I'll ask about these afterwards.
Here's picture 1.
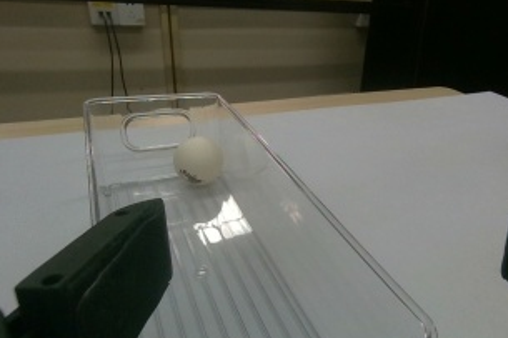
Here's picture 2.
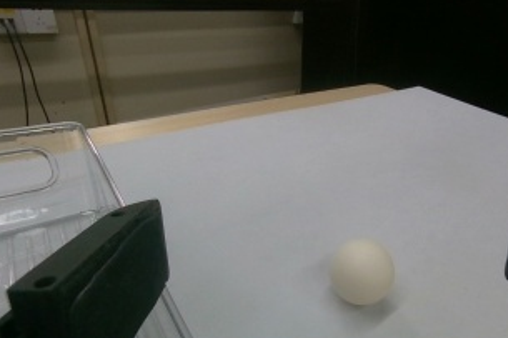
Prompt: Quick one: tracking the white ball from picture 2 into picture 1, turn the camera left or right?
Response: Left.

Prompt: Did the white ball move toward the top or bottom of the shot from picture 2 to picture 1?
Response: Top.

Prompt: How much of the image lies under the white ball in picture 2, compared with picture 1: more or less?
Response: Less.

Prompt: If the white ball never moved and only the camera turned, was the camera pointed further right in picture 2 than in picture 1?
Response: No.

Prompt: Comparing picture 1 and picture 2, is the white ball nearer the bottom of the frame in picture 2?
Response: Yes.

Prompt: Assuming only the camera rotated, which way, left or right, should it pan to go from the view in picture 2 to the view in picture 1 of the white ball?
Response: Right.

